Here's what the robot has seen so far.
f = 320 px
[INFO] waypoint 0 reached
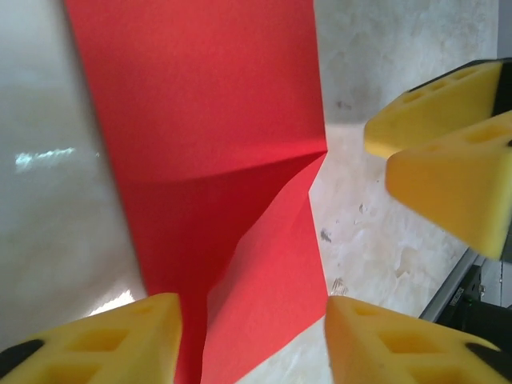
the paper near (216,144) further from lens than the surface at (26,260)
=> Yes
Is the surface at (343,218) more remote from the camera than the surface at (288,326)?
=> Yes
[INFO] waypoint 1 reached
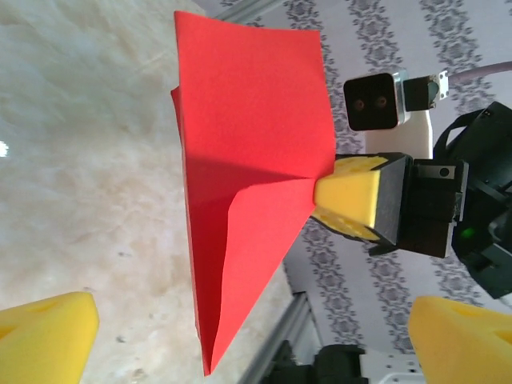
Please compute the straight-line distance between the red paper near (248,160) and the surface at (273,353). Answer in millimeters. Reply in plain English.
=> A string stretched from the red paper near (248,160) to the surface at (273,353) would measure 497 mm.
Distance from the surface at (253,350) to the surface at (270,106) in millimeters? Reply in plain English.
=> distance from the surface at (270,106) to the surface at (253,350) is roughly 439 mm
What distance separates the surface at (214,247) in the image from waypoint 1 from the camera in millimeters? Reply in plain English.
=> In camera coordinates, the surface at (214,247) in the image from waypoint 1 has a depth of 143 mm.
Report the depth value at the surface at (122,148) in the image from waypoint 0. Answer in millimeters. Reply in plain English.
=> From where the picture was taken, the surface at (122,148) in the image from waypoint 0 is about 103 mm away.
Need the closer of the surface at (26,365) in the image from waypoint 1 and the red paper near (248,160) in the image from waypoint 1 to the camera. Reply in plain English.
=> Comparing how far the surface at (26,365) in the image from waypoint 1 and the red paper near (248,160) in the image from waypoint 1 are from the camera, the nearer is the surface at (26,365) in the image from waypoint 1.
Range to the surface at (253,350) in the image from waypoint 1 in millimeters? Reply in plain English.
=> The surface at (253,350) in the image from waypoint 1 sits 494 mm from the camera.
